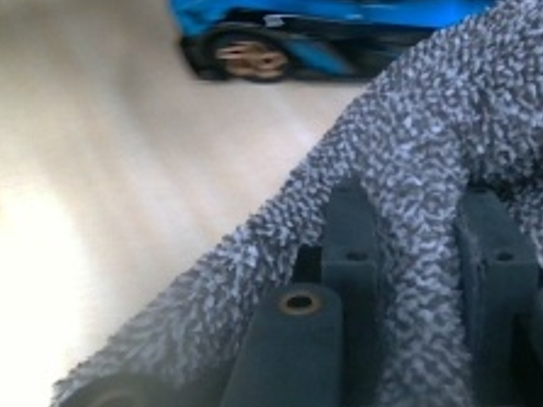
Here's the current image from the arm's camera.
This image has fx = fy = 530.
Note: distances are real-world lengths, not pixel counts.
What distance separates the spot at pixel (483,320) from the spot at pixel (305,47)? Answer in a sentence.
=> A string stretched from the spot at pixel (483,320) to the spot at pixel (305,47) would measure 3.5in.
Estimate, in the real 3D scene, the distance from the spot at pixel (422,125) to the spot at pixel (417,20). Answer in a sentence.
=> The actual distance between the spot at pixel (422,125) and the spot at pixel (417,20) is close to 1.9in.
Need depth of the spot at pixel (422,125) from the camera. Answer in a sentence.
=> Measured from the camera, the spot at pixel (422,125) is 3.3in away.
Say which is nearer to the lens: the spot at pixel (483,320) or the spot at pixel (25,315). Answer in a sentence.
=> Between the spot at pixel (483,320) and the spot at pixel (25,315), the one closer to the camera is the spot at pixel (483,320).
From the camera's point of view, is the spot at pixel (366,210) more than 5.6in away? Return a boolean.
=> False
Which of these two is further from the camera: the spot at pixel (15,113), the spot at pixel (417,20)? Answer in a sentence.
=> Given the spot at pixel (15,113) and the spot at pixel (417,20), the farther one from the lens is the spot at pixel (15,113).
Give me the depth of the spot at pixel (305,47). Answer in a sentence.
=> From where the picture was taken, the spot at pixel (305,47) is about 5.4in away.
